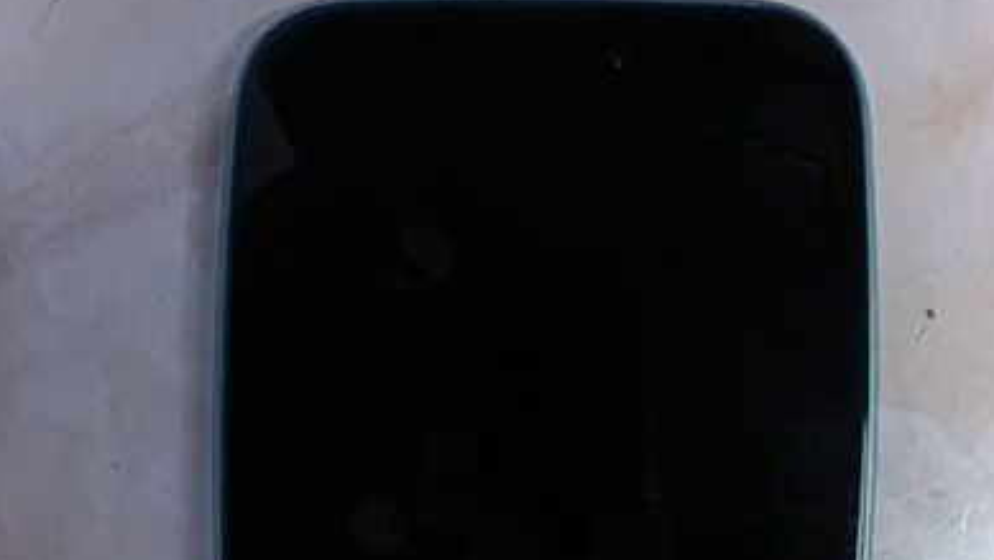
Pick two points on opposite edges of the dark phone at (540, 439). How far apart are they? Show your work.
Actual size ~ 6.9 cm
Endpoints: (223, 439), (867, 439)
Apparent size = 867 - 223 = 644 px
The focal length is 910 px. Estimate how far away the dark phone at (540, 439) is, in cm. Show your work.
Depth = focal length * actual size / apparent size = 910 * 6.9 / 644 = 9.8 cm
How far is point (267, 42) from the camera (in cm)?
9.7
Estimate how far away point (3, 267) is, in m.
0.105
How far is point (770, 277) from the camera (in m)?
0.093
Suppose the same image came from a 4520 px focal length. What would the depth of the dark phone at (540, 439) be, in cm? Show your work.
Depth = focal length * actual size / apparent size = 4520 * 6.9 / 644 = 48.4 cm
